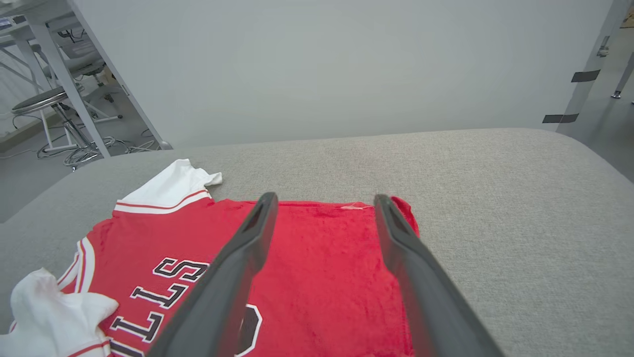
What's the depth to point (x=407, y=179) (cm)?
about 33.2 cm
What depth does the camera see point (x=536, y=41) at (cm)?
about 44.3 cm
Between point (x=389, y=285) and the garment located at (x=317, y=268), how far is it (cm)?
about 7.2 cm
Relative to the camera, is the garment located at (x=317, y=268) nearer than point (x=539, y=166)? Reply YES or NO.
YES
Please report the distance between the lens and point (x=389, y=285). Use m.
about 0.223 m
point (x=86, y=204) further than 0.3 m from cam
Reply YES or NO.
YES
